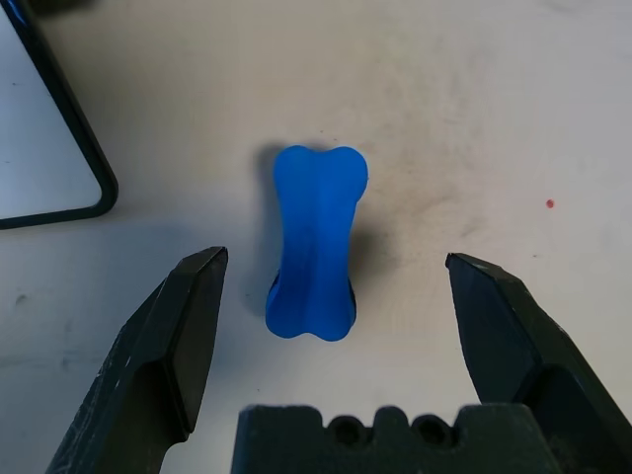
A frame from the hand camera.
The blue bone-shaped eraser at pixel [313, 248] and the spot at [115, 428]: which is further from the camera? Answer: The blue bone-shaped eraser at pixel [313, 248]
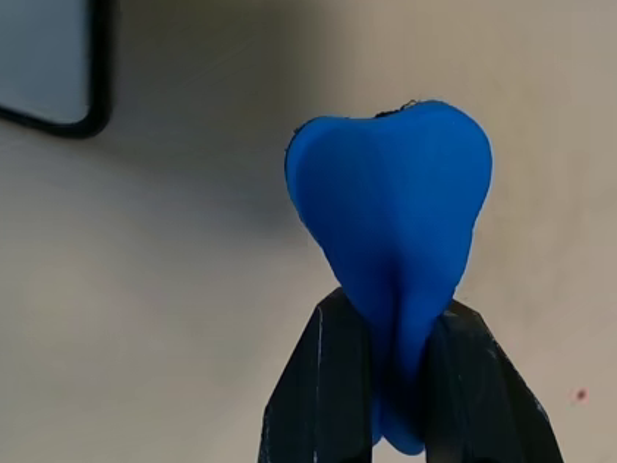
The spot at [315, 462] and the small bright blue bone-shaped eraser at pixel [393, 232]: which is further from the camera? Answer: The small bright blue bone-shaped eraser at pixel [393, 232]
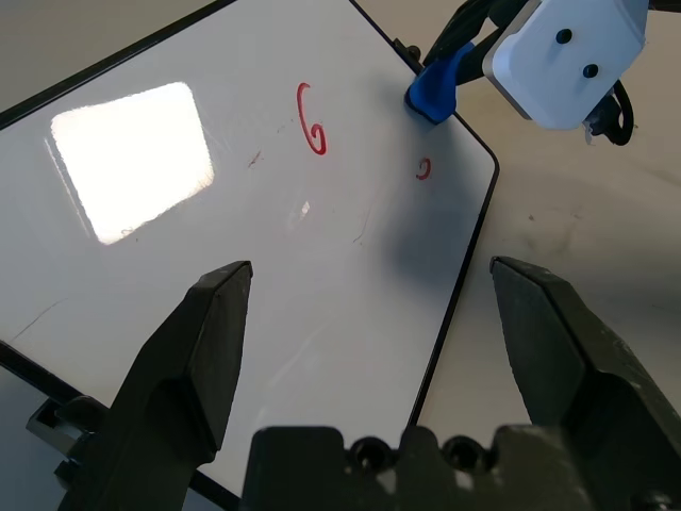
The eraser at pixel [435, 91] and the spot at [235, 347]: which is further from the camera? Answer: The eraser at pixel [435, 91]
